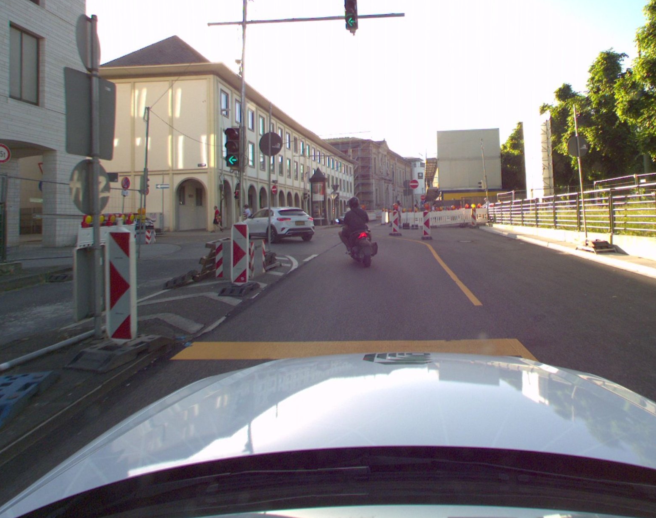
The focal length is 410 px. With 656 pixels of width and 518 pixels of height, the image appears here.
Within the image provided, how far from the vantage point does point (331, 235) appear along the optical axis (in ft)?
68.2

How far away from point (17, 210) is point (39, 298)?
1400cm

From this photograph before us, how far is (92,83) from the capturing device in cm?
458

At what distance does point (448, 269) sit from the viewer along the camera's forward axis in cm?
895

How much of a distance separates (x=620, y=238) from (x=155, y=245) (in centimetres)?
1693

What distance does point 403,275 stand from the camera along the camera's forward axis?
27.8 ft

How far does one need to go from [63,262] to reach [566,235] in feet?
48.3

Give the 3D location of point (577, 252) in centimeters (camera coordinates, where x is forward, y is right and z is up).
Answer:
(1060, 697, 14)

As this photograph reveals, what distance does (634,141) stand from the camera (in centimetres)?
1957

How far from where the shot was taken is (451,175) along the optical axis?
37618 millimetres

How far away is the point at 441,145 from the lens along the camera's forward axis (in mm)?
37554

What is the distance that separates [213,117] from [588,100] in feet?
82.1

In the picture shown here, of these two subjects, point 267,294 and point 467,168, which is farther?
point 467,168

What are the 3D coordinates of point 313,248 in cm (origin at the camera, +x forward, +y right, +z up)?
(1481, -40, 41)

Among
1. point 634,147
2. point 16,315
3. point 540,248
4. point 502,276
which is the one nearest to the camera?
point 16,315

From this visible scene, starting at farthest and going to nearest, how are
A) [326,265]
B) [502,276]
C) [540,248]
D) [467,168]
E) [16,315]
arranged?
[467,168]
[540,248]
[326,265]
[502,276]
[16,315]

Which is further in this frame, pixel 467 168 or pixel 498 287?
pixel 467 168

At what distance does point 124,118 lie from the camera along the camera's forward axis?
101ft

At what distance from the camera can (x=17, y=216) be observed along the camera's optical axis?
19.1 metres

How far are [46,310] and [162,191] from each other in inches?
1008

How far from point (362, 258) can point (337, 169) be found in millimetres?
61563

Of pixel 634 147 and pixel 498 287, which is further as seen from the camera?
pixel 634 147

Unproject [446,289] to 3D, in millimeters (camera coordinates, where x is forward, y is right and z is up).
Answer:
(7013, 2072, -516)
